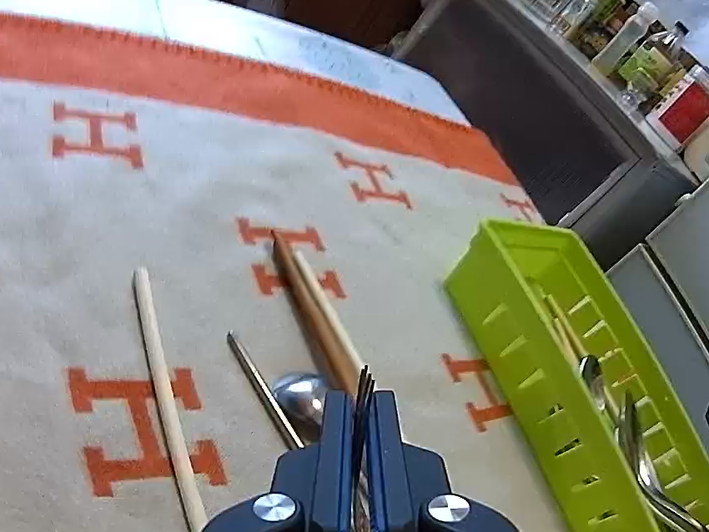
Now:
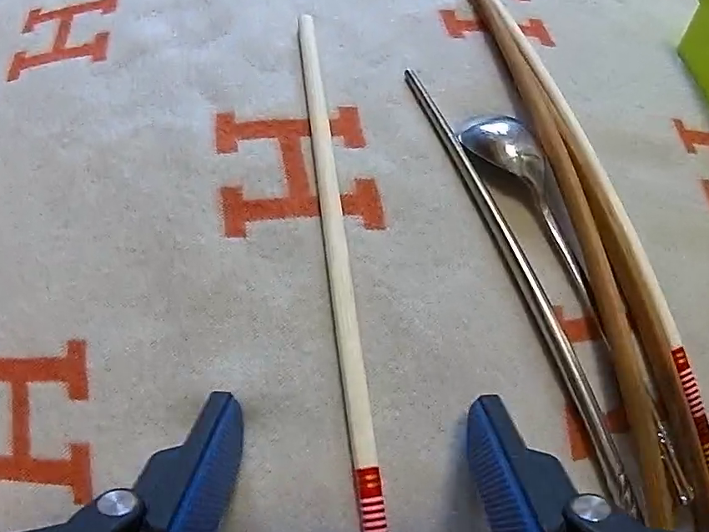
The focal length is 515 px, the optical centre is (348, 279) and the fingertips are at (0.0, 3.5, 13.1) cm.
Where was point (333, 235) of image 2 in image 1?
[189, 494]
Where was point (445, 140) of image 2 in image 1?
[265, 401]
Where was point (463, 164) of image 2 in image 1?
[282, 422]
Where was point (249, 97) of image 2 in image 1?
[96, 354]
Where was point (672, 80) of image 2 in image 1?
[442, 317]
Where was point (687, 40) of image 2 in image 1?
[455, 277]
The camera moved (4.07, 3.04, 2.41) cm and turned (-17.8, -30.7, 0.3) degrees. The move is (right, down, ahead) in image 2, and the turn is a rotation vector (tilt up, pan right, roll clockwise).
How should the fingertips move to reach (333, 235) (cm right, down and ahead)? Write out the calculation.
In image 1: (189, 494)
Lens distortion: too large to triangulate
Depth by eye ≈ 14.2 cm
Right of the camera = (x − centre x) × depth ÷ focal length = (333 − 348) × 14.2 ÷ 515 = -0.4 cm
Down from the camera = (y − centre y) × depth ÷ focal length = (235 − 279) × 14.2 ÷ 515 = -1.2 cm
Offset = (right, down, depth) − fingertips = (-0.4, -1.2, 14.2) − (0.0, 3.5, 13.1) = (-0.4, -4.7, 1.1) cm
Between the fingers? no
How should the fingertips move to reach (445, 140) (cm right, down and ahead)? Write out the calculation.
In image 1: (265, 401)
Lens distortion: small
Without the rotation = (265, 401) rotated by (17.8, 30.7, -0.3) degrees = (553, 237)
Parallax in x = 553 − 445 = 108 px
Pixels from centre = 553 − 348 = 205 px
Depth = (focal length × move right − pixels from centre × move ahead) ÷ parallax = (515 × 4.07 − 205 × 2.41) ÷ 108 = (2096.05 − 494.05) ÷ 108 = 1602 ÷ 108 = 14.8 cm
Right of the camera ≈ 2.9 cm
Down from the camera ≈ -4.2 cm
Offset = (right, down, depth) − fingertips = (2.9, -4.2, 14.8) − (0.0, 3.5, 13.1) = (2.9, -7.7, 1.7) cm
Between the fingers? no
